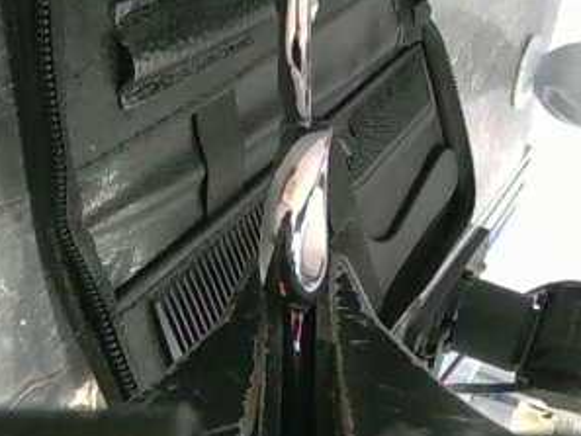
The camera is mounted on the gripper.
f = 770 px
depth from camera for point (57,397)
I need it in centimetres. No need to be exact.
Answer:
19 centimetres.
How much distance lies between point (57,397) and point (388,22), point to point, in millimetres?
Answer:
185 millimetres.
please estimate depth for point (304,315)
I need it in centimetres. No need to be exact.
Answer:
11 centimetres.
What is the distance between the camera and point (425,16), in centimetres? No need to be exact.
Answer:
32 centimetres.
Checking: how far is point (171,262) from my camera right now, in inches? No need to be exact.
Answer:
8 inches.
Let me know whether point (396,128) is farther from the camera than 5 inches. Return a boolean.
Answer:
True
